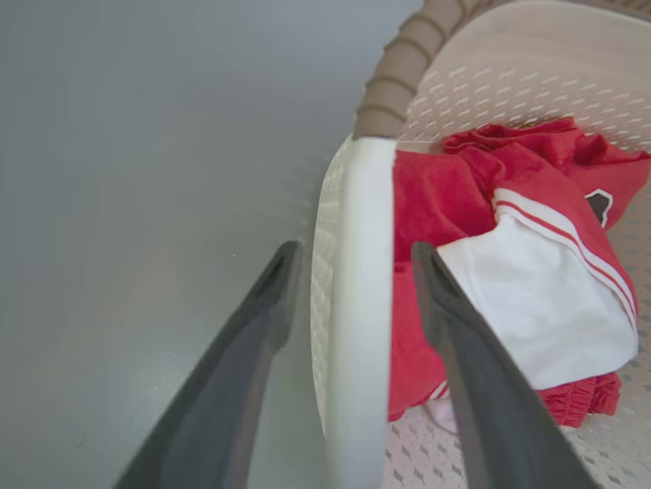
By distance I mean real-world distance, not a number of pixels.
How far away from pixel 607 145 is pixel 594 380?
144 millimetres

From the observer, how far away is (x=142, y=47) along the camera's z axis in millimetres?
191

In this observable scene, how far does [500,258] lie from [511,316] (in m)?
0.033

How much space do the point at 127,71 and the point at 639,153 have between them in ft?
1.067

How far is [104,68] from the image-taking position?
189 mm

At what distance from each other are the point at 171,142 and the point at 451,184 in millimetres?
162

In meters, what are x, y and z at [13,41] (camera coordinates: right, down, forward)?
(-0.171, -0.111, 0.174)

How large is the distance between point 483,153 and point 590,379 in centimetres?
15.4

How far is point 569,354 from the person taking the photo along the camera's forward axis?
0.588 ft

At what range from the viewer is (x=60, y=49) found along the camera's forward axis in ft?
0.596

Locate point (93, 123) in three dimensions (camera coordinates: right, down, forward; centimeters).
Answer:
(-13.3, -7.0, 19.0)

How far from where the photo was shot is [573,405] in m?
0.191

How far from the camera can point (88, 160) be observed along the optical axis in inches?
7.51

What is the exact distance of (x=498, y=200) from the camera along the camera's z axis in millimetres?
157

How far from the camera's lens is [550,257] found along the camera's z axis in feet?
0.519

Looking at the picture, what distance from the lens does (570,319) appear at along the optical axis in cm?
16.8

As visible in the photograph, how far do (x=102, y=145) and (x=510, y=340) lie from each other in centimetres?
25.0

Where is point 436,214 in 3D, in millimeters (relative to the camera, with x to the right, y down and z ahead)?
(56, -15, 163)
